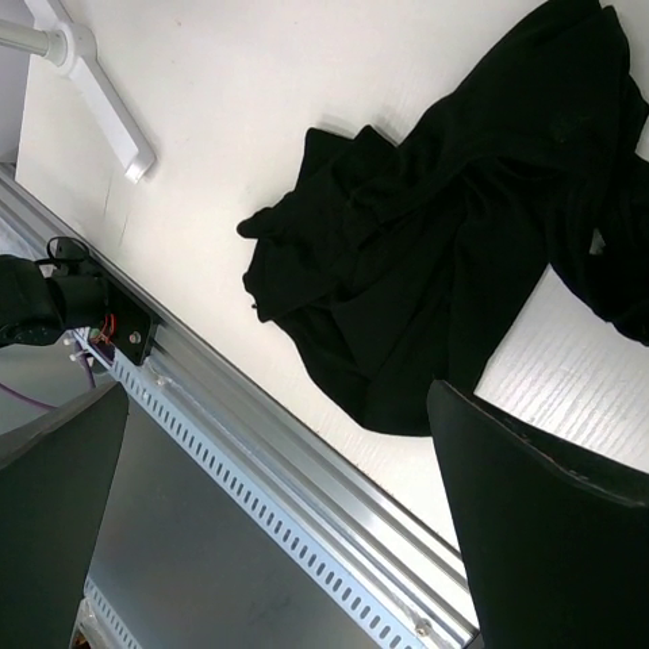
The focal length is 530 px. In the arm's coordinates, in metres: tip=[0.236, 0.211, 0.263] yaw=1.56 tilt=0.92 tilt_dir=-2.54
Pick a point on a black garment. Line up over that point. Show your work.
Black garment: pixel (454, 244)
Spot straight below the gripper: (504, 308)
Error right in the picture ~ -0.029 m
Error up in the picture ~ 0.041 m
Picture right, in the arm's axes = (cos(yaw), sin(yaw)) = (cos(1.56), sin(1.56)) = (0.011, 1.000)
Picture up, in the arm's axes = (-sin(yaw), cos(yaw)) = (-1.000, 0.011)
Move = error right * picture right + error up * picture up = -0.029 * (0.011, 1.000) + 0.041 * (-1.000, 0.011) = (-0.041, -0.029) m
New position = tip + move = (0.236, 0.211) + (-0.041, -0.029) = (0.195, 0.182) m
Distance to move = sqrt((-0.041)**2 + (-0.029)**2) = 0.050 m
Lined up before moving (within 0.02 m)? 0.050 >= 0.02, so no
